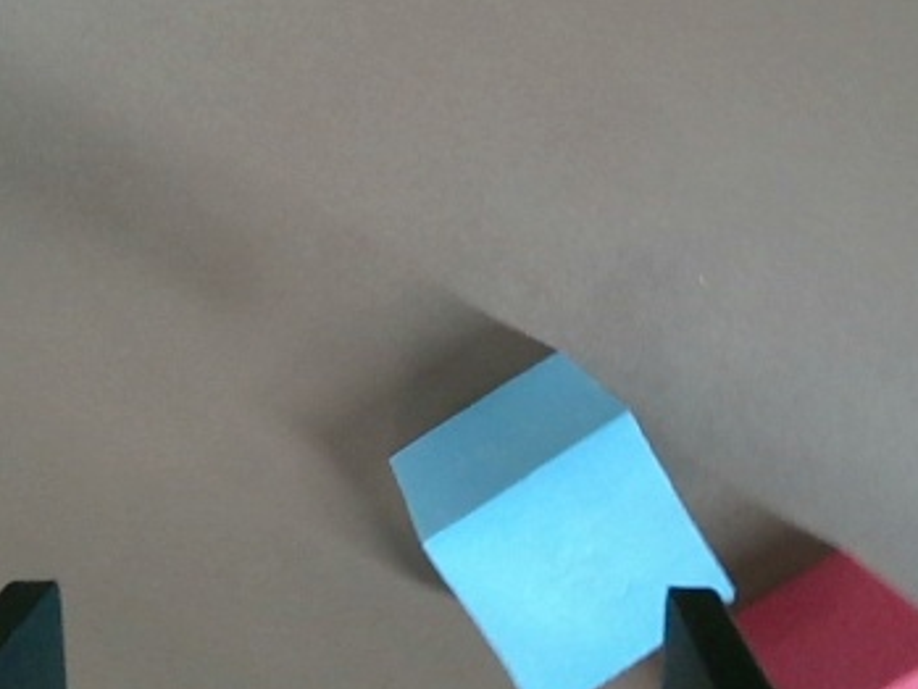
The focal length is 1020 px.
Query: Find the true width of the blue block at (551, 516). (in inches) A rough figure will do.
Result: About 2 in.
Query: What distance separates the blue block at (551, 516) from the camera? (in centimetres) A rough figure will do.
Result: About 25 cm.
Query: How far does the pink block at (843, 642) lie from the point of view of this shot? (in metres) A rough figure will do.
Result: About 0.30 m.
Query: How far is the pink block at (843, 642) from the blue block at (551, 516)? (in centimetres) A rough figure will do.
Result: About 12 cm.
